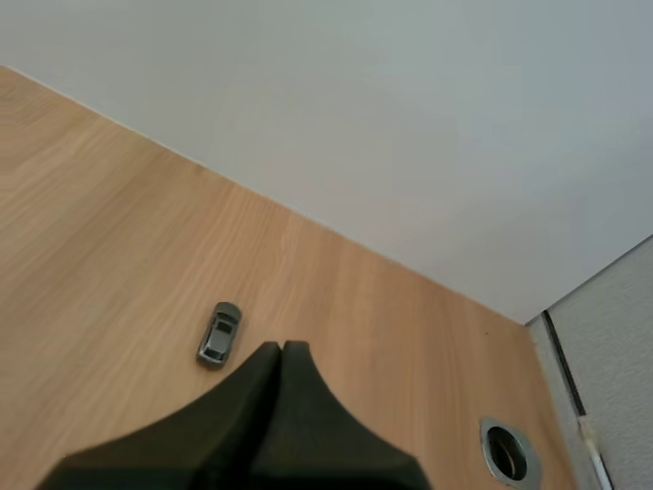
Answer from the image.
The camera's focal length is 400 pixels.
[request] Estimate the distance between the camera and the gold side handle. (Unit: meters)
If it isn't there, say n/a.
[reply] n/a
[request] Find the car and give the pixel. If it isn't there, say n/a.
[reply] <219, 335>
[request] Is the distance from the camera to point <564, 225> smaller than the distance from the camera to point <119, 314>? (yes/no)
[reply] no
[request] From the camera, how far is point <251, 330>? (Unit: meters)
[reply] 0.389
